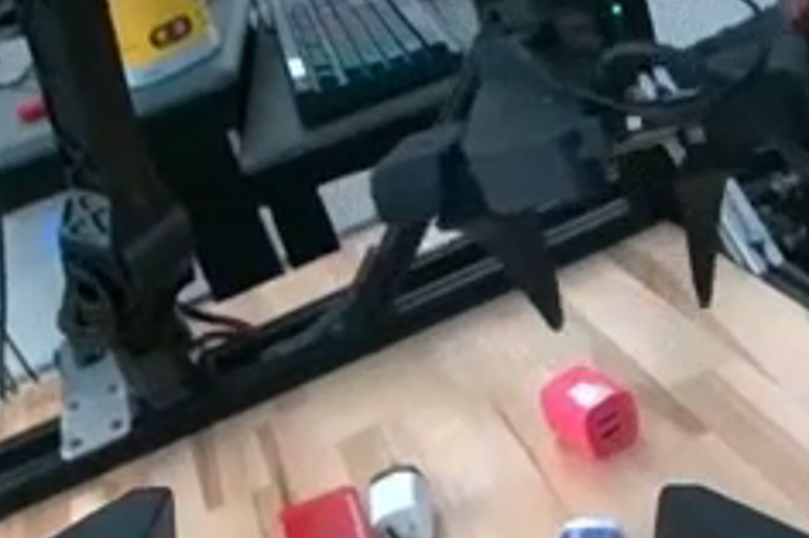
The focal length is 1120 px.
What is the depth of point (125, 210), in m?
0.680
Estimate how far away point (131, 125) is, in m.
0.667
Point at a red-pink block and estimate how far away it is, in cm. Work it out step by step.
Position in the image: (591, 419)
Opposite edges: (572, 373), (612, 452)
Apparent size = √((612 - 572)² + (452 - 373)²) = 89 px
True size ≈ 4.6 cm
Depth = focal length · true size / apparent size = 1120 · 4.6 / 89 = 57.9 cm
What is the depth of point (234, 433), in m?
0.736
